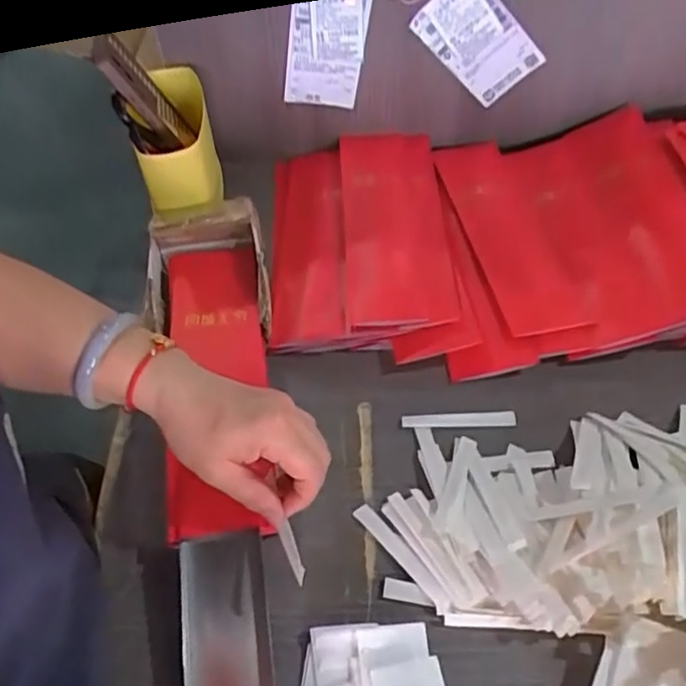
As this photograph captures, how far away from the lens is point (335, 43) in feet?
2.21

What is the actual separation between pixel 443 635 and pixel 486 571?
5.0 centimetres

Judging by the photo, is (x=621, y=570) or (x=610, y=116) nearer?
(x=621, y=570)

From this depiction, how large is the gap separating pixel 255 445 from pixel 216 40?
1.676 ft

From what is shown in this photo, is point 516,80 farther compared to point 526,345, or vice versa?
point 516,80

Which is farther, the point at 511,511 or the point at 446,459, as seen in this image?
the point at 446,459

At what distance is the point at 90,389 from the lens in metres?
0.41

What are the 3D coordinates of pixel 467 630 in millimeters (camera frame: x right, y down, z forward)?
(83, 190, 418)

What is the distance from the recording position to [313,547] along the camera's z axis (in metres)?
0.46

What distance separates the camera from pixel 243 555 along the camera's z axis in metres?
0.45

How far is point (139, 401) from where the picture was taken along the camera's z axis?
0.40 meters

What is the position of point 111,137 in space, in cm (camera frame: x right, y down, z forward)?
(-21.0, -18.7, 57.1)

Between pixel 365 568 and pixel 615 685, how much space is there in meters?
0.17

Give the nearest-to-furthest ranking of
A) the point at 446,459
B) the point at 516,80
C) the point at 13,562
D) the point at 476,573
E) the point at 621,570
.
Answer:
the point at 13,562 → the point at 621,570 → the point at 476,573 → the point at 446,459 → the point at 516,80

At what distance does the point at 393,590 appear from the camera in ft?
1.42

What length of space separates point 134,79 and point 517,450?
19.12 inches

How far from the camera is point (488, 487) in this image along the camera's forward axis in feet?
1.55

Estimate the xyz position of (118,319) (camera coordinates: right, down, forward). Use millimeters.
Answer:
(-150, -16, 420)

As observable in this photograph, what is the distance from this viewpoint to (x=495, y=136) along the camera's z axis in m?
0.74

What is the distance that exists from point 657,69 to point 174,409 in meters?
0.57

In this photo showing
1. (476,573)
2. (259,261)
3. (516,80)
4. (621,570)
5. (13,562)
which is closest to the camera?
(13,562)

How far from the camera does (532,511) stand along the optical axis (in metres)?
0.44

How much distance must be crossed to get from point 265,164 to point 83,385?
451mm
